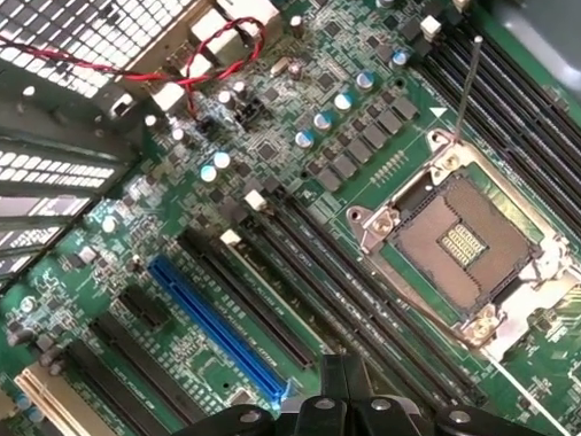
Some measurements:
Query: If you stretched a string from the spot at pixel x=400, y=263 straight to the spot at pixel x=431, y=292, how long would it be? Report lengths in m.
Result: I'd say 0.021m.
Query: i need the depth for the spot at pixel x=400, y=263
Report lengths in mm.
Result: Looks like 225mm.
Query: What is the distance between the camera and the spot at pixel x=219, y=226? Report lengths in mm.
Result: Close to 230mm.
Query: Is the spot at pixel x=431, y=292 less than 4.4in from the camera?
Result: Nope.
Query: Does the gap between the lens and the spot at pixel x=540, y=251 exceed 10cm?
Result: Yep.
